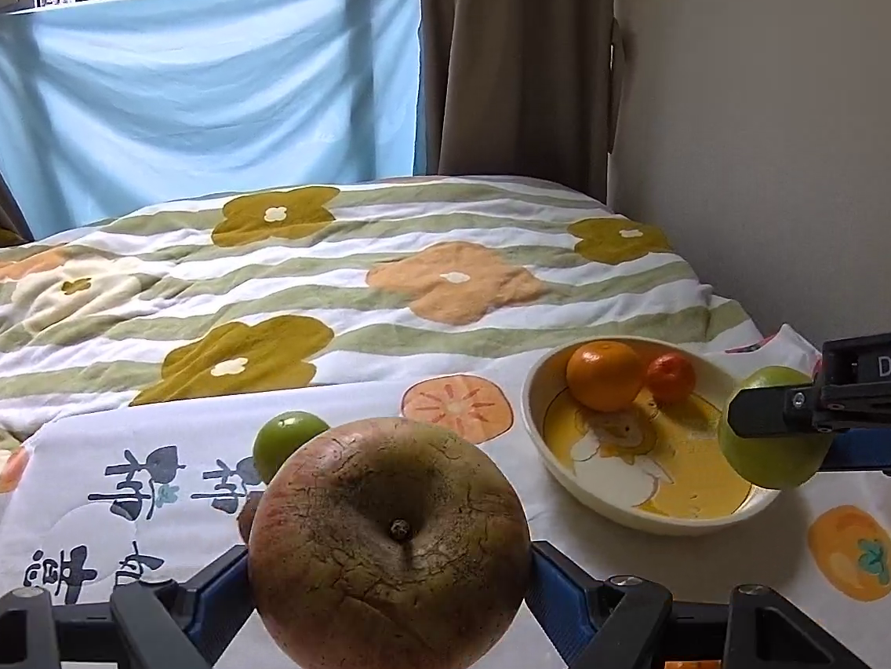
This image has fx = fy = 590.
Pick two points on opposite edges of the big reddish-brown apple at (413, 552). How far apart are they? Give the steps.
Physical span ≈ 6.4 cm
Opposite edges: (272, 638), (515, 492)
Span in pixels = √((515 − 272)² + (638 − 492)²) = 283 px
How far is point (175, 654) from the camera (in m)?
0.077
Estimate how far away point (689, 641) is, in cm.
9.0
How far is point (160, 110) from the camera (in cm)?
135.9
